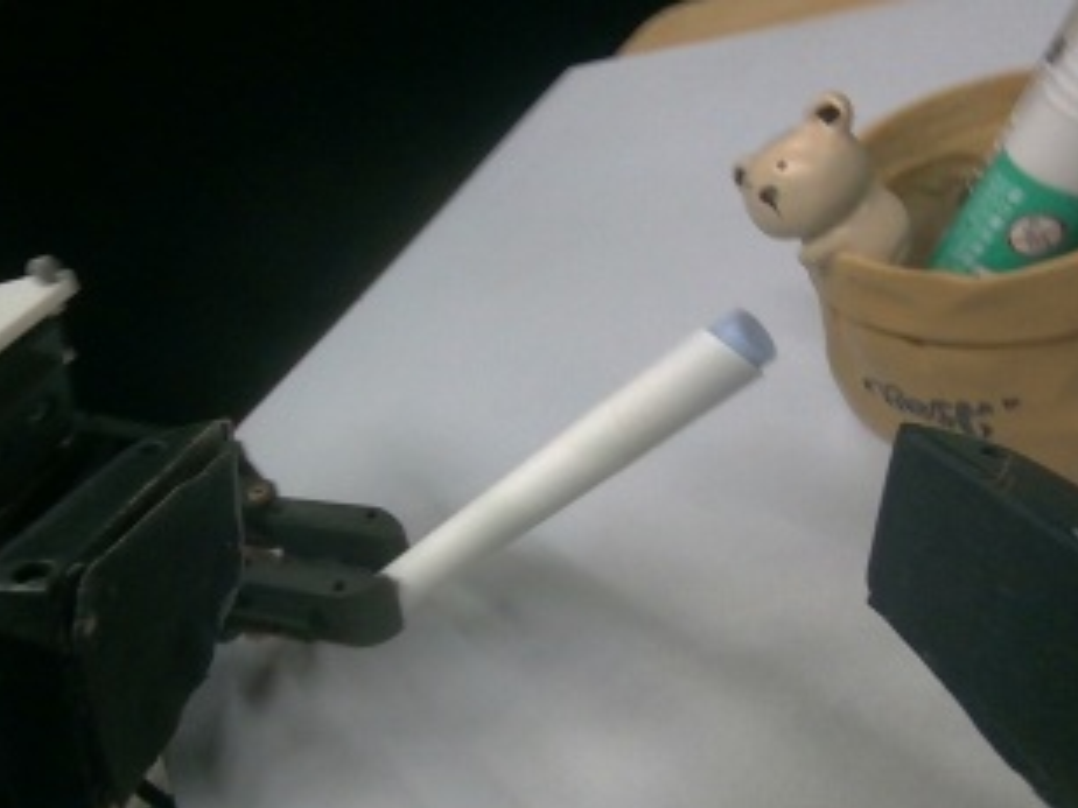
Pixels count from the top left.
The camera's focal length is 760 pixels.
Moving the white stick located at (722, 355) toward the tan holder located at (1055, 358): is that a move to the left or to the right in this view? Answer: right
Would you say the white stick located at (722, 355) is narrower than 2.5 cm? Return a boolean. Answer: True
